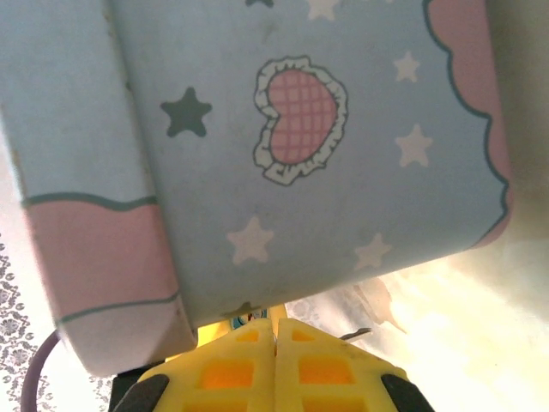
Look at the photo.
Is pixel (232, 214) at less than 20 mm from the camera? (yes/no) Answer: No
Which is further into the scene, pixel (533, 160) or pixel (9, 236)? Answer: pixel (9, 236)
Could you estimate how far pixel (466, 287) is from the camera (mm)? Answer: 97
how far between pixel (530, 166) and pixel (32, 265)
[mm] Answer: 787
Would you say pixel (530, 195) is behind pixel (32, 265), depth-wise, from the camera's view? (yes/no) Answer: No
